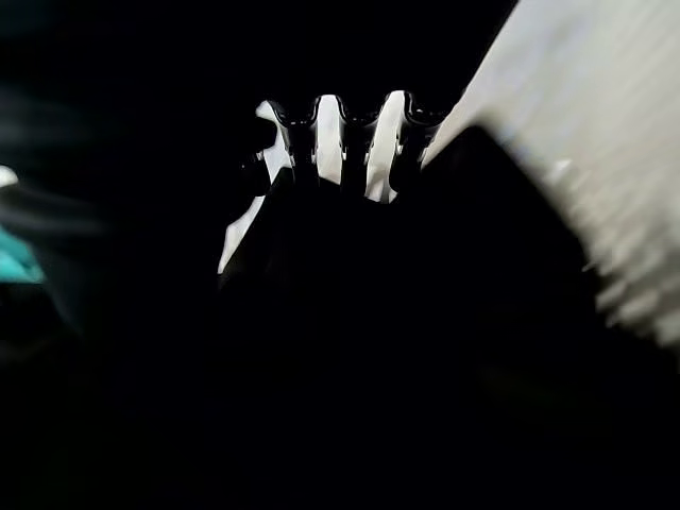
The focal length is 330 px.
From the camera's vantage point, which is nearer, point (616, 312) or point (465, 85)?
point (465, 85)

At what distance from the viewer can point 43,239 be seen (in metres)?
0.068

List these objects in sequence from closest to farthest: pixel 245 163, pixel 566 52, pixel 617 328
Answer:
1. pixel 245 163
2. pixel 617 328
3. pixel 566 52

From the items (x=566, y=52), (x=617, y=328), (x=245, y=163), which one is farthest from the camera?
(x=566, y=52)

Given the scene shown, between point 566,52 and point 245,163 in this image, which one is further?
point 566,52

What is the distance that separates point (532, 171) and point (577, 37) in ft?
0.206

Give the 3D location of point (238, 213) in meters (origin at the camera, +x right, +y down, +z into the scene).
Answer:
(-0.021, -0.014, 0.082)

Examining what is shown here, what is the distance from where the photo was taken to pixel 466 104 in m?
0.177

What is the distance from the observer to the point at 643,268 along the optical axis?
122mm

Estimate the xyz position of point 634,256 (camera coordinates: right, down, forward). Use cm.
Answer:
(11.8, -0.5, 12.6)

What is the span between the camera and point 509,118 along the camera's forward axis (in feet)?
0.574

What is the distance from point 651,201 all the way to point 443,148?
8.3 cm

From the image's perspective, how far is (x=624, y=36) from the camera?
0.436 feet

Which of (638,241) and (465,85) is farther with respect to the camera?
(638,241)

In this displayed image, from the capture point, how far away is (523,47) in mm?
165

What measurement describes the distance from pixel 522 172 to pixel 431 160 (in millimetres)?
40

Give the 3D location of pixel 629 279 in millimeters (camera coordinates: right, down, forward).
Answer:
(117, 4, 127)

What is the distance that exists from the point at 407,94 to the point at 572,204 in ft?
0.377

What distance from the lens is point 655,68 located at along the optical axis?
122 mm

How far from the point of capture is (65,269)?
7.2 cm

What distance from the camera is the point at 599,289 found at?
0.407 ft

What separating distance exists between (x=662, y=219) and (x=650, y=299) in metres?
0.028

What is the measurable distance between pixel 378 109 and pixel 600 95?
12.6 cm
